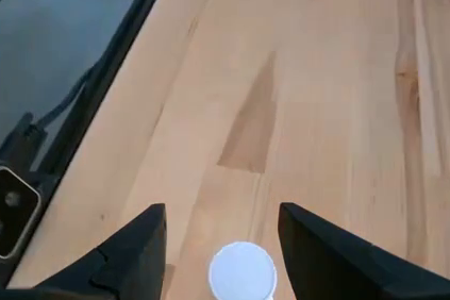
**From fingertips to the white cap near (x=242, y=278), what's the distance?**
About 3.7 cm

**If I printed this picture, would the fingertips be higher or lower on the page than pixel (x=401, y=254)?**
Higher

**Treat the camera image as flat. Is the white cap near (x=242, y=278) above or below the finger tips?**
Below

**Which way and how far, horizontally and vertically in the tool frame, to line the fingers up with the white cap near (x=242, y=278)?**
Right by 0.7 cm; down by 3.5 cm

